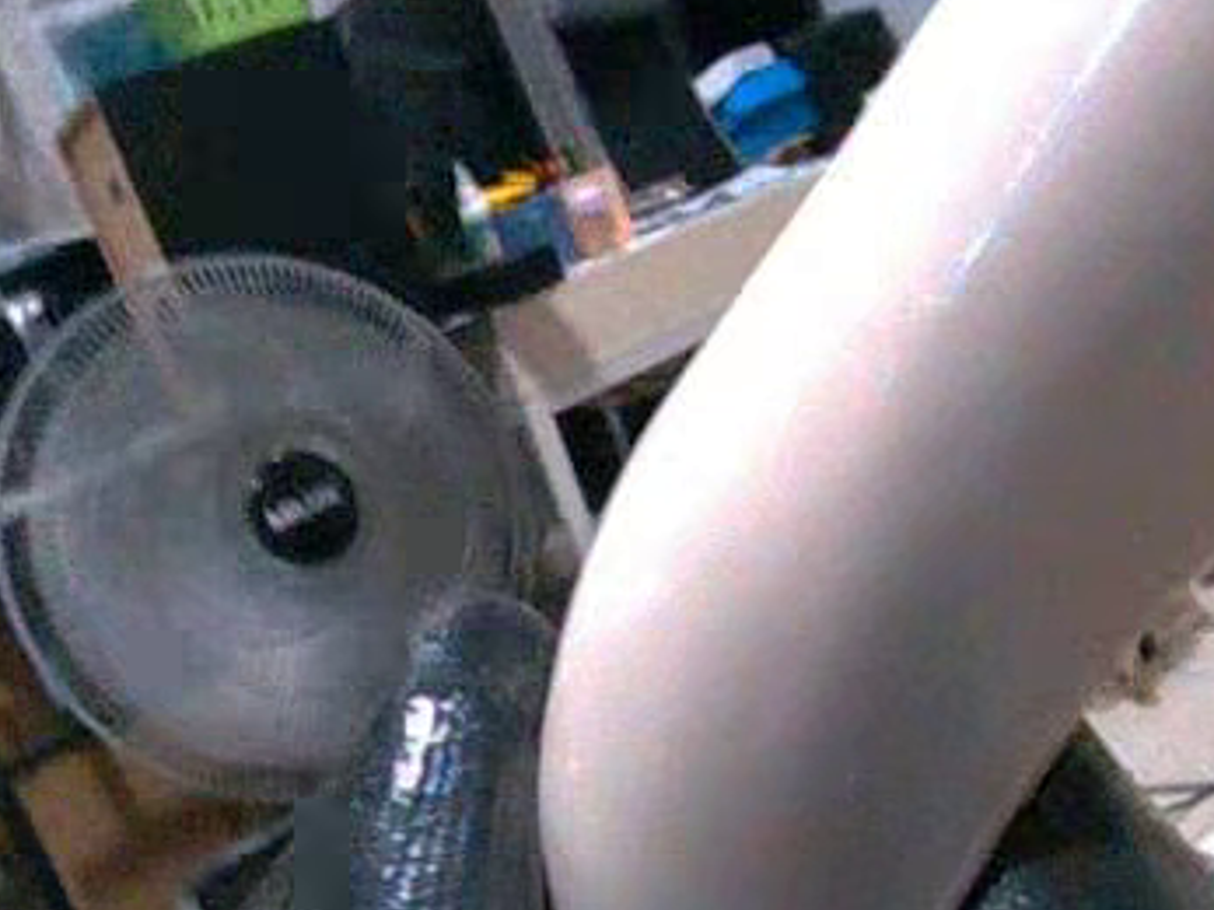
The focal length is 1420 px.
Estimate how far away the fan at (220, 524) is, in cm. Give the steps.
Actual size ≈ 40.2 cm
Edges: (57, 695), (418, 319)
Size in pixels = √((418 - 57)² + (695 - 319)²) = 521 px
Depth = focal length × actual size / size in pixels = 1420 × 40.2 / 521 = 109.6 cm
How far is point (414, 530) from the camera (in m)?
1.114
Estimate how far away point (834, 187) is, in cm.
6.3
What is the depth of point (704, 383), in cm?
6.3
